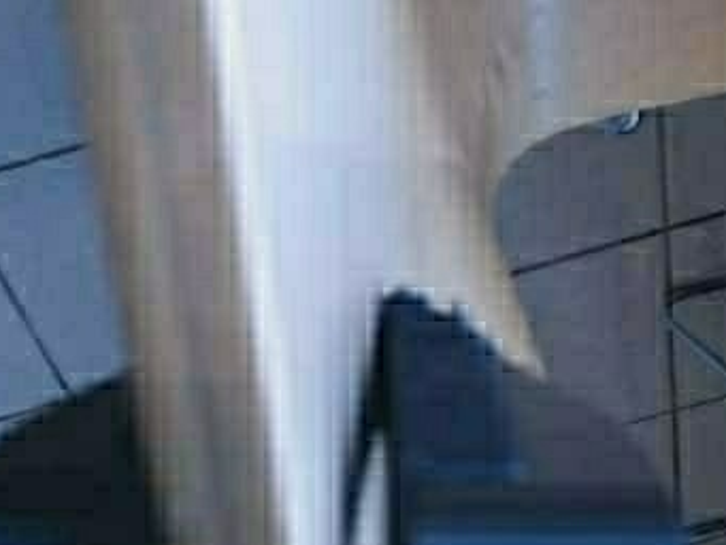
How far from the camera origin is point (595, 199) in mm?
1135

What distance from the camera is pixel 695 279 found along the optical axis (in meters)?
1.214

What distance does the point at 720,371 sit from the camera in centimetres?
131.1

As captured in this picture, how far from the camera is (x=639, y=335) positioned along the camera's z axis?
126.2cm

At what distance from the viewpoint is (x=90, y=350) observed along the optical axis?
1.169 meters

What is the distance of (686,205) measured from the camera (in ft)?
3.752

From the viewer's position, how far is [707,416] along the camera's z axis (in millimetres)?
1356

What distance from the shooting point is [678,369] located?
4.281 ft

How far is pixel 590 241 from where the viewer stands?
116.6 centimetres

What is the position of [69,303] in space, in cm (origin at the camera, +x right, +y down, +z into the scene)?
(-23.5, 2.5, 112.6)

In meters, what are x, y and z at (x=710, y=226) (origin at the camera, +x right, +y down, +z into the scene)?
(0.283, -0.037, 1.166)
